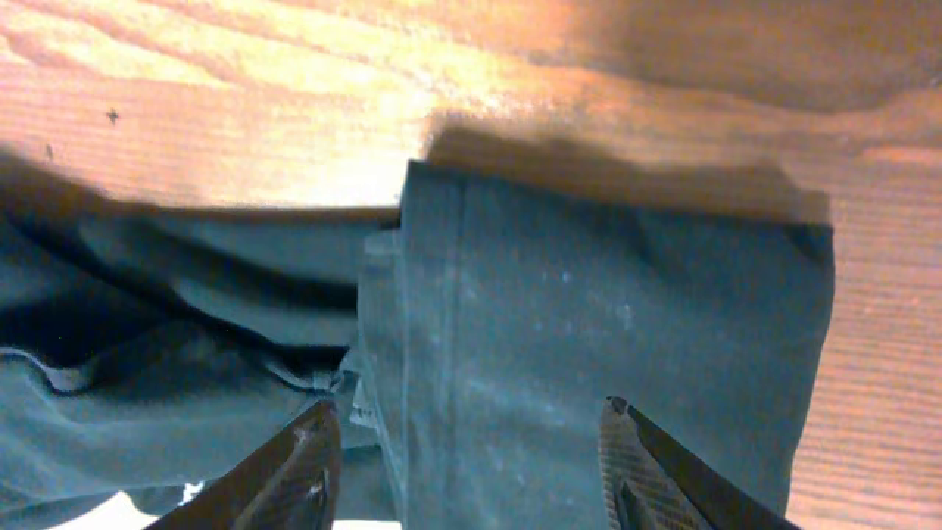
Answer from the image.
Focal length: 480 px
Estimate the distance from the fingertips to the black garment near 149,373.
approx. 173 mm

